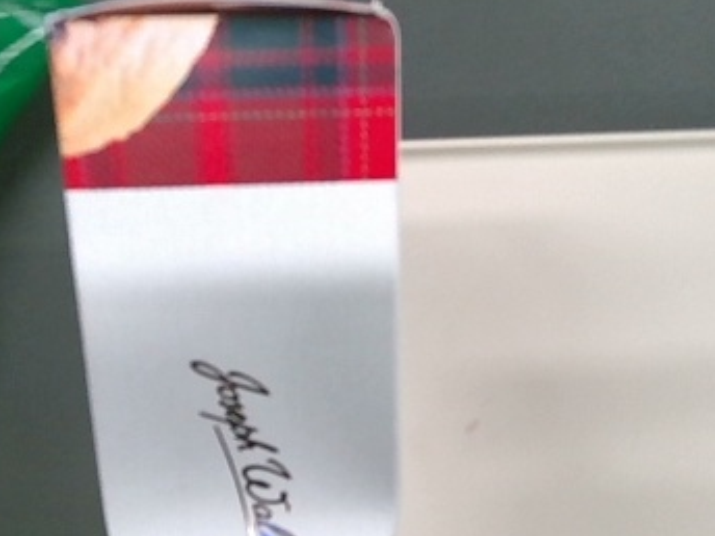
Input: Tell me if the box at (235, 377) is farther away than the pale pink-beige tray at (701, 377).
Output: Nope.
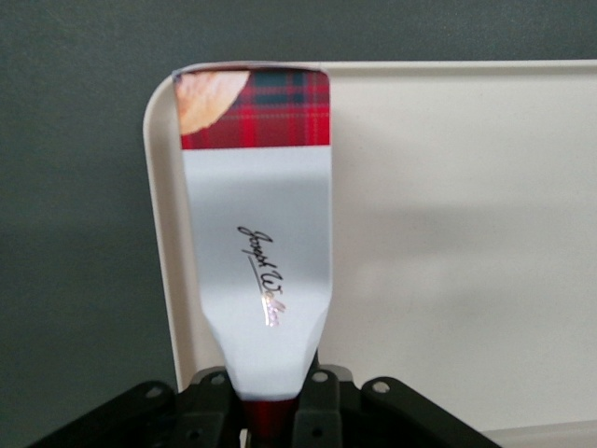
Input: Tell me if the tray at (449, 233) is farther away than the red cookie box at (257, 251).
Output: Yep.
